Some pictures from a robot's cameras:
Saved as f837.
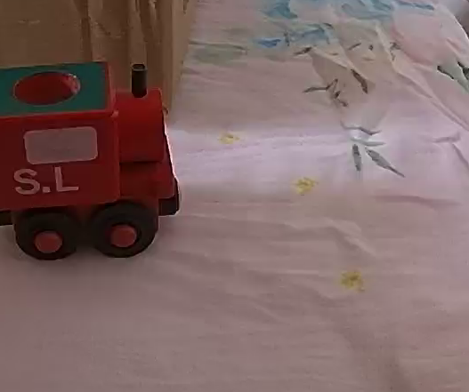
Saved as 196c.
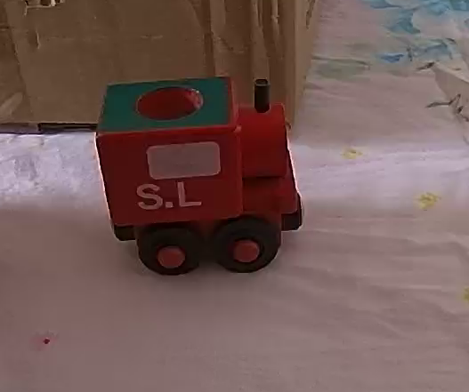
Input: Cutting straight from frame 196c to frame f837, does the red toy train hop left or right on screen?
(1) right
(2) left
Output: (2)
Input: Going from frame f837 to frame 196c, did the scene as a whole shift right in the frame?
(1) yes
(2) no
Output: (1)
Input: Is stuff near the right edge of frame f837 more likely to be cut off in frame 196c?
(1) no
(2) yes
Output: (2)
